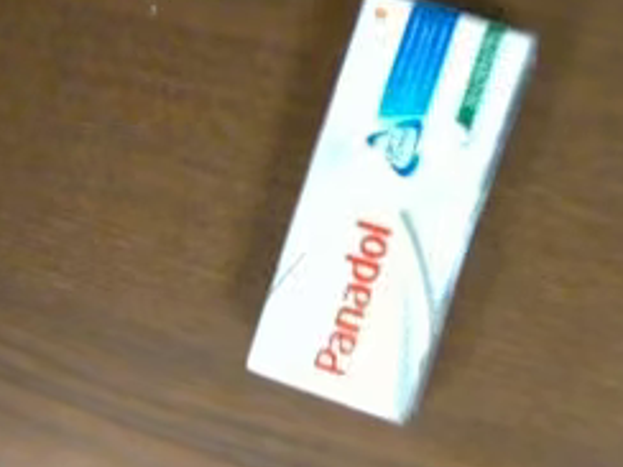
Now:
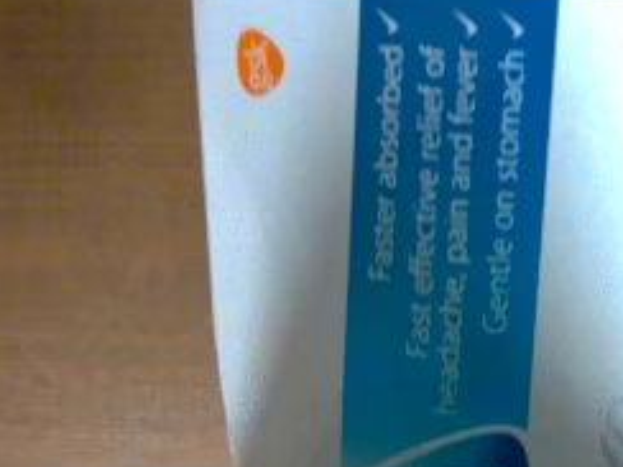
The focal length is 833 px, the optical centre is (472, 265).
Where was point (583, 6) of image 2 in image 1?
moved
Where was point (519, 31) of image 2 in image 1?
moved
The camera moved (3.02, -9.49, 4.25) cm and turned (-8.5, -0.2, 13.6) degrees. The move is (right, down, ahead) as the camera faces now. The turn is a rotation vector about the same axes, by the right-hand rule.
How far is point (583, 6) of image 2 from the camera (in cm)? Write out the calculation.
Same point in image 1: it moved, so can't triangulate
Depth by eye ~ 6.4 cm
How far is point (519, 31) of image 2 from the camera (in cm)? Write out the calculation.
Same point in image 1: it moved, so can't triangulate
Depth by eye ~ 6.4 cm
